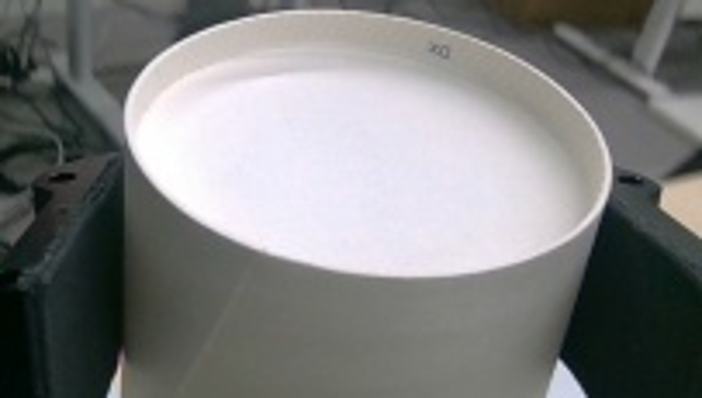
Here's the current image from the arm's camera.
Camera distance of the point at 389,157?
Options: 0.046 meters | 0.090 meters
0.090 meters

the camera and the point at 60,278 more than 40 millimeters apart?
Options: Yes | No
Yes

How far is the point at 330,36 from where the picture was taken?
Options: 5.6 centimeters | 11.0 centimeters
11.0 centimeters

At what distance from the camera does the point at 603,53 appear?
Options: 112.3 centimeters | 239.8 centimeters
239.8 centimeters

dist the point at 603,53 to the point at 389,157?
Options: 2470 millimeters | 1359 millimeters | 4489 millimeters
2470 millimeters

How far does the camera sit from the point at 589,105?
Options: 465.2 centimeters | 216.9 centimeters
216.9 centimeters

